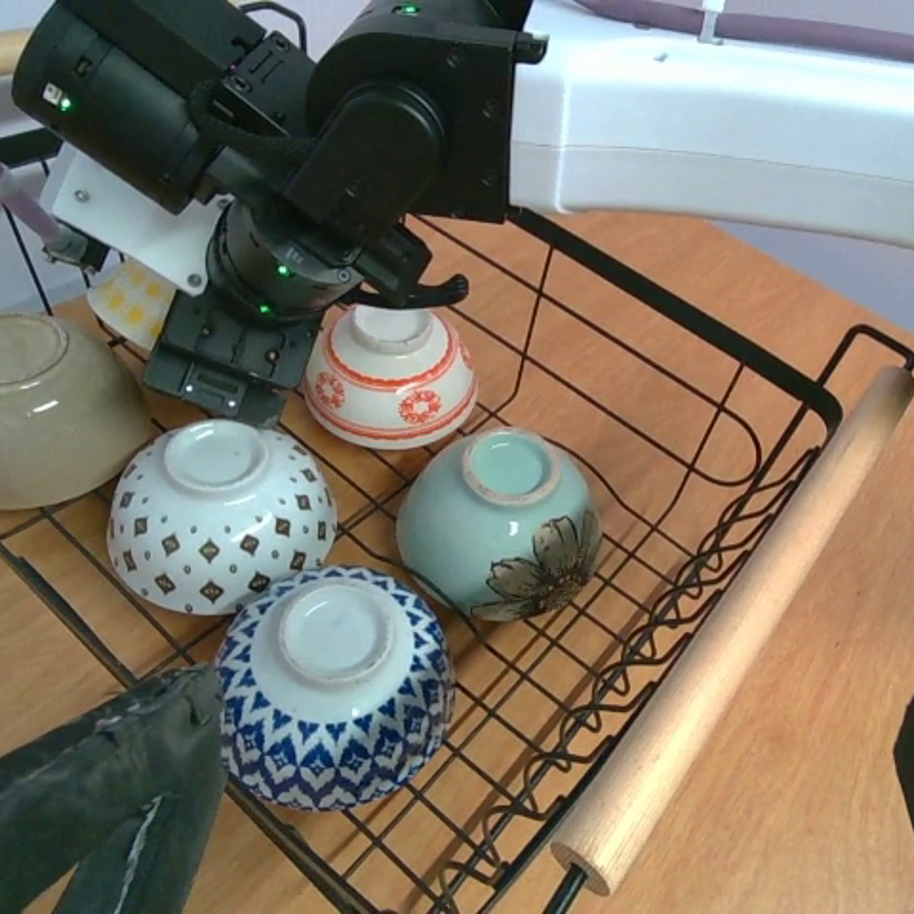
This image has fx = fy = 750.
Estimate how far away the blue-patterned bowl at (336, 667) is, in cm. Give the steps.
Physical size: about 10.5 cm
Edges: (326, 568), (346, 807)
Size in the image = sqrt((346 - 326)^2 + (807 - 568)^2) = 240 px
Depth = focal length * physical size / size in the image = 750 * 10.5 / 240 = 32.8 cm
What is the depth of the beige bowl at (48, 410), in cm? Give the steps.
Physical size: about 10.0 cm
Edges: (53, 318), (53, 503)
Size in the image = 503 - 318 = 185 px
Depth = focal length * physical size / size in the image = 750 * 10.0 / 185 = 40.5 cm
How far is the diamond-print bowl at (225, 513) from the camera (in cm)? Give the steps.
Physical size: about 11.3 cm
Edges: (112, 567), (316, 463)
Size in the image = sqrt((316 - 112)^2 + (567 - 463)^2) = 229 px
Depth = focal length * physical size / size in the image = 750 * 11.3 / 229 = 37.0 cm
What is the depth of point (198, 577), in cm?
36.4
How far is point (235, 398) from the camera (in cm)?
37.2
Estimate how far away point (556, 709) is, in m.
0.400
